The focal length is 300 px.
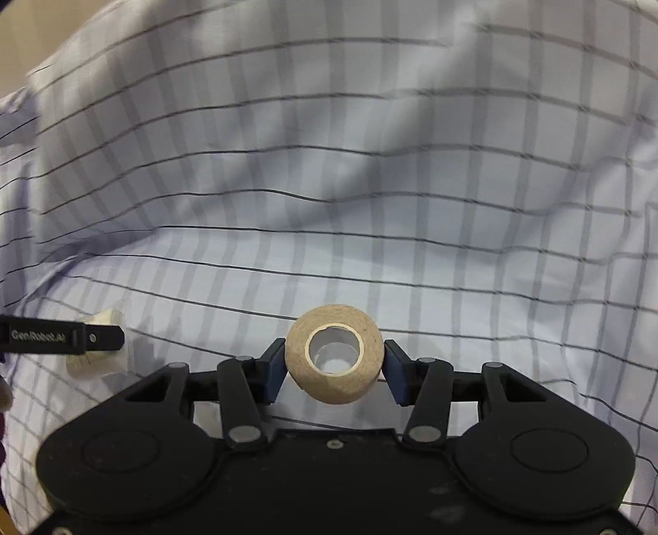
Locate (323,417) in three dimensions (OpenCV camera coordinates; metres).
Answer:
(-0.010, 0.104, 0.200)

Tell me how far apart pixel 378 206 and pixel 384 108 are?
63mm

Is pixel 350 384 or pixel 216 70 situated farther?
pixel 216 70

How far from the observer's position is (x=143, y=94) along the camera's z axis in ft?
0.504

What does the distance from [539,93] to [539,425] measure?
0.148 m

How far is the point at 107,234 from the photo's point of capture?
0.234 meters

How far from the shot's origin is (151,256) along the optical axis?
27.3 cm

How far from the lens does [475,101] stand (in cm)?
12.5

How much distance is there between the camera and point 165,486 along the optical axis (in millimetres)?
36

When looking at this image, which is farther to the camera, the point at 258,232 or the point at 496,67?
the point at 258,232

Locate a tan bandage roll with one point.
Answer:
[335,354]

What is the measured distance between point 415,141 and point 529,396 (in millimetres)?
133

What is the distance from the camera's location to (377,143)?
16.2 centimetres

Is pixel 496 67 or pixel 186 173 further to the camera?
pixel 186 173

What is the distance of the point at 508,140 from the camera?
0.135 metres

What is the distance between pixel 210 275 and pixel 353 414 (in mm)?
170

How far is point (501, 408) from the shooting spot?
0.198ft

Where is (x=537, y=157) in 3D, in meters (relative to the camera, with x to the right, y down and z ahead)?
(0.111, -0.062, 0.136)
